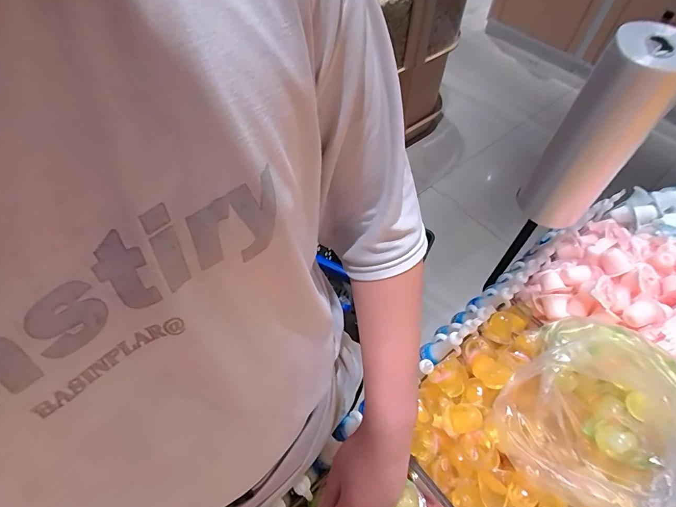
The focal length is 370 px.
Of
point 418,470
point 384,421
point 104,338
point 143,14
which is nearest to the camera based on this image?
point 143,14

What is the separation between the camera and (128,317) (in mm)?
196

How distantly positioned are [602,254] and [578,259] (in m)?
0.044

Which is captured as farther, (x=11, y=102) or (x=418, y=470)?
(x=418, y=470)

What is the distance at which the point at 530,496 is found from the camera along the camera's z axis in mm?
439

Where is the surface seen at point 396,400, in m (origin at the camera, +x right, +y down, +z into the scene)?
(0.063, 0.158, 0.394)

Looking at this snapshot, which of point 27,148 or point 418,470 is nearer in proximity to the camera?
point 27,148

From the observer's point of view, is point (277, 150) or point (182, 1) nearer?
point (182, 1)

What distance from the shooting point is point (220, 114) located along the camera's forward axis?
0.181 m

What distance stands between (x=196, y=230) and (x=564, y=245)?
0.675 metres

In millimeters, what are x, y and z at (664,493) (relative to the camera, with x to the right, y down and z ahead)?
(289, 213, 318)

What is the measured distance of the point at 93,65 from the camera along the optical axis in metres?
0.145

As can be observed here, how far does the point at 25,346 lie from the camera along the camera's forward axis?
0.166 metres

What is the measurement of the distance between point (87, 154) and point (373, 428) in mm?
362

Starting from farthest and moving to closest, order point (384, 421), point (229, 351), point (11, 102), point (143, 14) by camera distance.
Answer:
point (384, 421) > point (229, 351) > point (143, 14) > point (11, 102)

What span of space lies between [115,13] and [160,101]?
1.27 inches

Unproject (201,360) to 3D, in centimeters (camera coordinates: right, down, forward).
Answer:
(-8.3, 6.6, 22.9)

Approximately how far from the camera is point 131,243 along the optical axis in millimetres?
177

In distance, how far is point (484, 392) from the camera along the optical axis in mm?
514

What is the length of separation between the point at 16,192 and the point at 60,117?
3.2 cm

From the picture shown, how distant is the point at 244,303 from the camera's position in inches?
9.40

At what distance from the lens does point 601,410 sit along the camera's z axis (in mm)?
469

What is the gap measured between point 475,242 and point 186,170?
1986 millimetres
